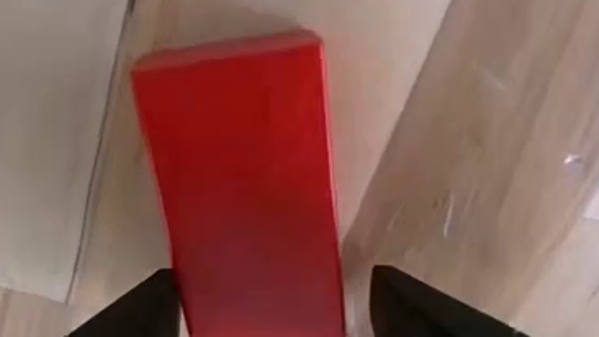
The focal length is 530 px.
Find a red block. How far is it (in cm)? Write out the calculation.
Pixel: (241, 197)
Edges: (164, 214), (333, 190)
Apparent size = sqrt((333 - 164)^2 + (214 - 190)^2) = 171 px
Actual size: about 3.0 cm
Distance = focal length * actual size / apparent size = 530 * 3.0 / 171 = 9.3 cm
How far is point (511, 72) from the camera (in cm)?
10.2
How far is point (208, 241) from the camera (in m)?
0.097
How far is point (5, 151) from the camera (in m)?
0.114
